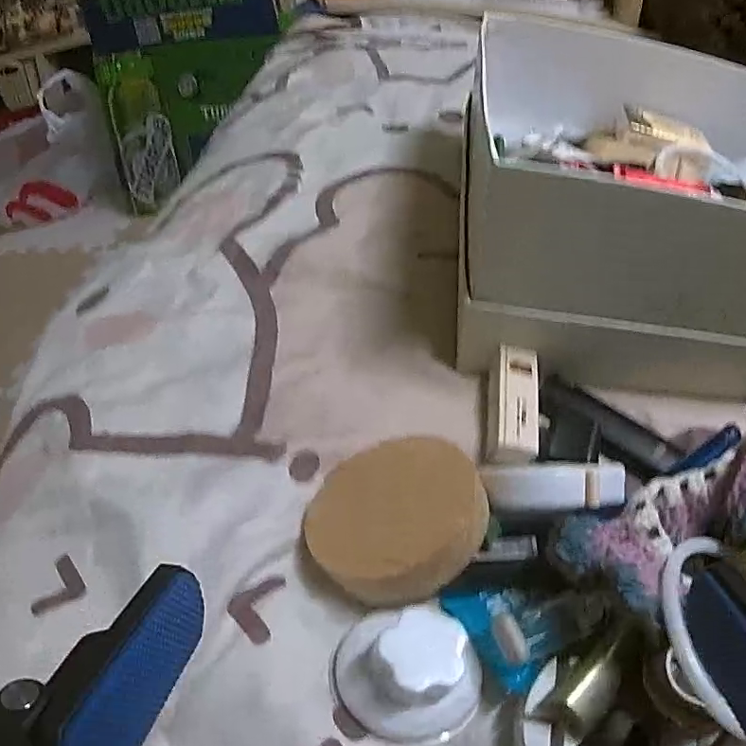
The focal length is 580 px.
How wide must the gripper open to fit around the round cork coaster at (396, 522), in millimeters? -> 65 mm.
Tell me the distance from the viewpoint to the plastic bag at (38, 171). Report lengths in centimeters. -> 67.1 cm.
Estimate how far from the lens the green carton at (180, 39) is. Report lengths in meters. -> 0.559 m.
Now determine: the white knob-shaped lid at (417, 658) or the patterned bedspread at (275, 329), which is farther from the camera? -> The patterned bedspread.
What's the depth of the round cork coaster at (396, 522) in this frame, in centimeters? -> 19.6 cm.
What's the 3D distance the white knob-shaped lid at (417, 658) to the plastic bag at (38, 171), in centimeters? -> 89.3 cm.
